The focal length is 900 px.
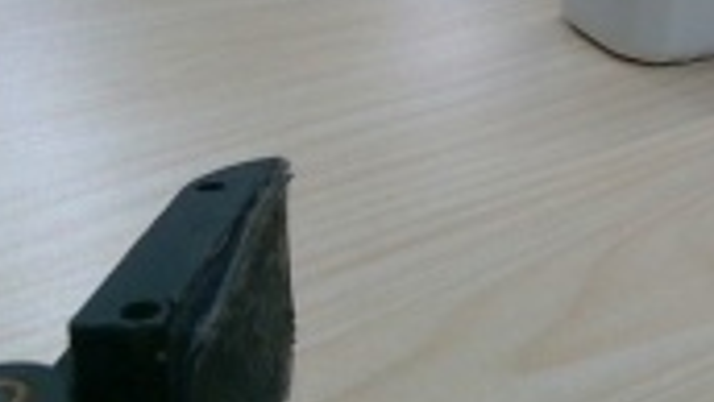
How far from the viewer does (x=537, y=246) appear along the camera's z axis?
0.225 meters

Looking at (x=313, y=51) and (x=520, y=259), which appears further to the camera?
(x=313, y=51)

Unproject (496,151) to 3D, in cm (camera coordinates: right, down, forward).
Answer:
(4.2, -1.5, 26.6)

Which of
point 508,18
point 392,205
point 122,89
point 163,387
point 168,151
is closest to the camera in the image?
point 163,387

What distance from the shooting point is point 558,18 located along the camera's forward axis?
353mm

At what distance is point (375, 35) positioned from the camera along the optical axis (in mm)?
348

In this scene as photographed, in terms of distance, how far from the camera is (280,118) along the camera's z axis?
29.3 cm

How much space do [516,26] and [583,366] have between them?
0.633 feet

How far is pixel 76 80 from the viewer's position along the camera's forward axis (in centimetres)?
32.6

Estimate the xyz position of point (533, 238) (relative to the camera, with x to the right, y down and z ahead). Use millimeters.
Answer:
(45, 10, 228)

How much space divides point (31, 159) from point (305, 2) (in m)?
0.146

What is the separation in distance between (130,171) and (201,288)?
0.200 meters

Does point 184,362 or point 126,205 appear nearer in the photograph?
point 184,362

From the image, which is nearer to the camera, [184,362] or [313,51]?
[184,362]

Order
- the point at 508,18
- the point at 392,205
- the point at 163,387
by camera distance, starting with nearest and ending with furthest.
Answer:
the point at 163,387 → the point at 392,205 → the point at 508,18

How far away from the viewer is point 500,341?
0.644 feet

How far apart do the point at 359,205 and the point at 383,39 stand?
0.117 meters

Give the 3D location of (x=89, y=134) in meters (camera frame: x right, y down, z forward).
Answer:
(-0.082, -0.021, 0.292)

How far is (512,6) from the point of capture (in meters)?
0.367

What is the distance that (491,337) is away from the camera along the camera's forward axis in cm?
19.7

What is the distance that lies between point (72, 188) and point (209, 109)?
5.5 centimetres

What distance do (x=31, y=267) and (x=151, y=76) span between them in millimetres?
111

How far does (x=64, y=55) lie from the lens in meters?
0.346
